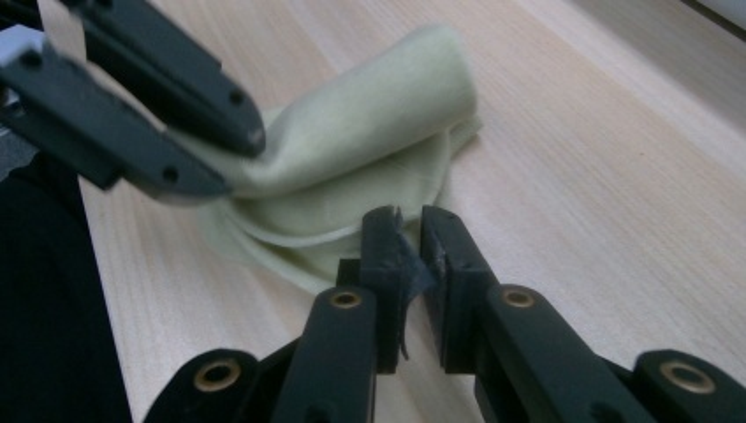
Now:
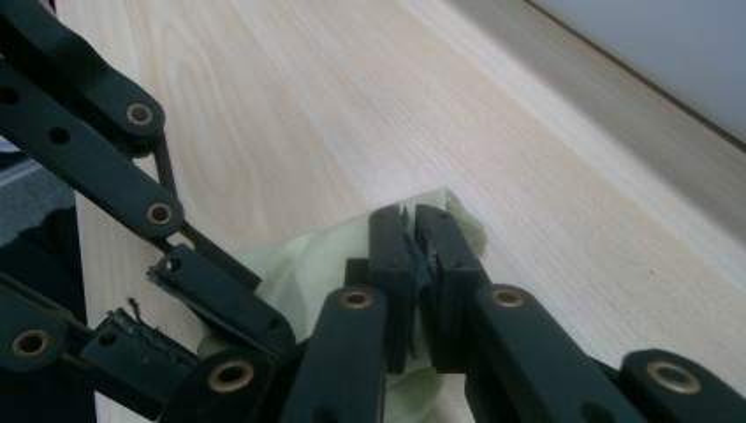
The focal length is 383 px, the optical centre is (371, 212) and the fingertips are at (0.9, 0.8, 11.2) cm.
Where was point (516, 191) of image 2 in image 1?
[511, 85]
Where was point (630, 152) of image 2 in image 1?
[626, 44]
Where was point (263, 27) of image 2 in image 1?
out of view
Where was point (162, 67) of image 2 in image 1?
out of view
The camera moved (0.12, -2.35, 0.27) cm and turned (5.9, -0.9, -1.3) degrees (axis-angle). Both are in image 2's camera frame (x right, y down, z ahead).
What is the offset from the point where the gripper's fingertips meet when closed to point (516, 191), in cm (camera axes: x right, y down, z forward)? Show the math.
Same point in image 1: (511, 85)
Lens distortion: small
Without the rotation = (511, 85) rotated by (-5.9, 0.9, 1.3) degrees = (516, 130)
Parallax in y = 130 - 191 = -61 px
Pixels from centre = 130 - 212 = -82 px
Depth = (focal length * move down - pixels from centre * move ahead) / parallax = (383 * (-2.35) - (-82) * 0.27) / (-61) = (-900.05 - (-22.14)) / (-61) = -877.91 / (-61) = 14.4 cm
Right of the camera = (x - centre x) * depth / focal length = (516 - 371) * 14.4 / 383 = 5.5 cm
Down from the camera = (y - centre y) * depth / focal length = (191 - 212) * 14.4 / 383 = -0.8 cm
From the fingertips = (right, down, depth) - fingertips = (5.5, -0.8, 14.4) - (0.9, 0.8, 11.2) = (4.6, -1.6, 3.2) cm
Between the fingers? no
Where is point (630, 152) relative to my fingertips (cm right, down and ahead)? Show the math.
Same point in image 1: (626, 44)
Lens distortion: small
Without the rotation = (626, 44) rotated by (-5.9, 0.9, 1.3) degrees = (628, 93)
Parallax in y = 93 - 152 = -59 px
Pixels from centre = 93 - 212 = -119 px
Depth = (focal length * move down - pixels from centre * move ahead) / parallax = (383 * (-2.35) - (-119) * 0.27) / (-59) = (-900.05 - (-32.13)) / (-59) = -867.92 / (-59) = 14.7 cm
Right of the camera ~ 10.1 cm
Down from the camera ~ -2.3 cm
From the fingertips = (right, down, depth) - fingertips = (10.1, -2.3, 14.7) - (0.9, 0.8, 11.2) = (9.2, -3.1, 3.5) cm
Between the fingers? no
